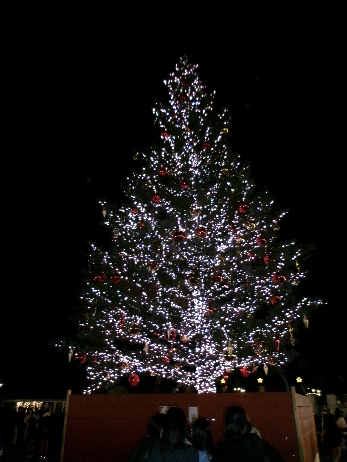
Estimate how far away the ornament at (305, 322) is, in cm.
867.8
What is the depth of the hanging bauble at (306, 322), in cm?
867.8
